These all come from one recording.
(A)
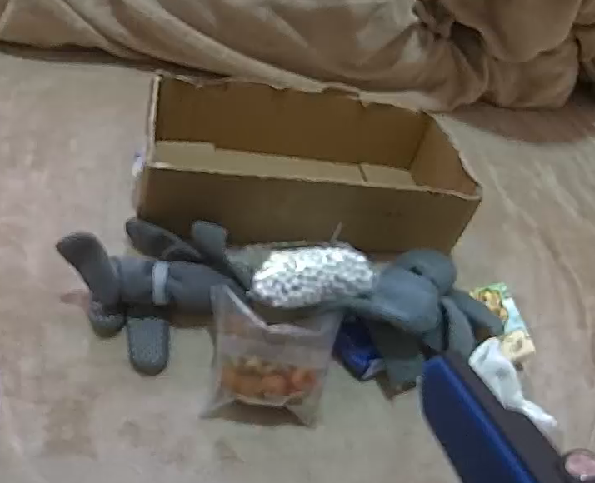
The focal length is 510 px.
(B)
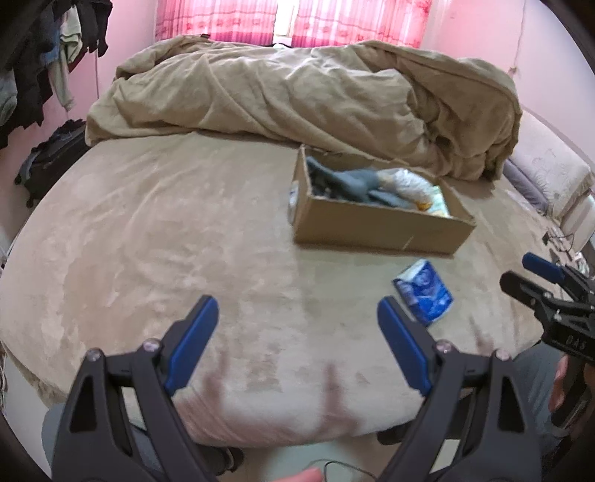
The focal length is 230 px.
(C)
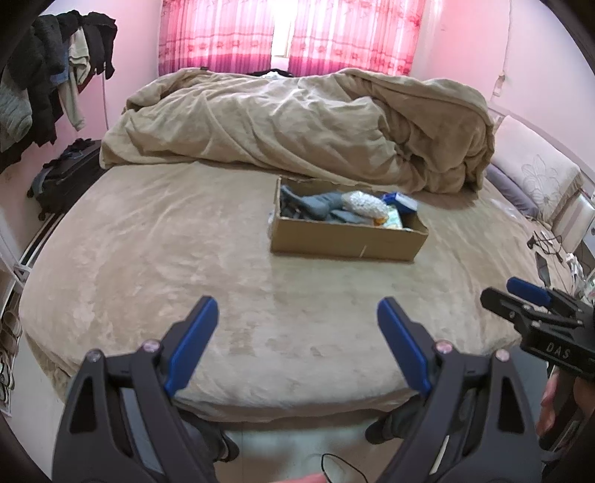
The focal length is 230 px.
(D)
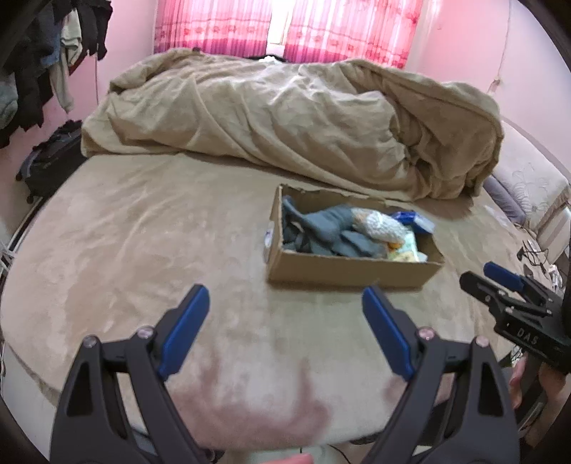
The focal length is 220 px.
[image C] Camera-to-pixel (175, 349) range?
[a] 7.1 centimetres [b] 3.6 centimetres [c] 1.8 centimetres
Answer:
a
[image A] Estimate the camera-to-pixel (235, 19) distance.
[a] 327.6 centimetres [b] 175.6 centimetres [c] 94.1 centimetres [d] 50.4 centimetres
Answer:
d
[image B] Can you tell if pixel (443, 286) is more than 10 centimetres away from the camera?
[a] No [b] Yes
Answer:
b
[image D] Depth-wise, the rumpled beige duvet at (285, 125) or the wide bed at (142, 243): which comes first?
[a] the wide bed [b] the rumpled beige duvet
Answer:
a
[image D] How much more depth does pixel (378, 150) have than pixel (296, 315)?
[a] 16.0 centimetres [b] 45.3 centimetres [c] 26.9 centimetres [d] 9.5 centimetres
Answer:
a
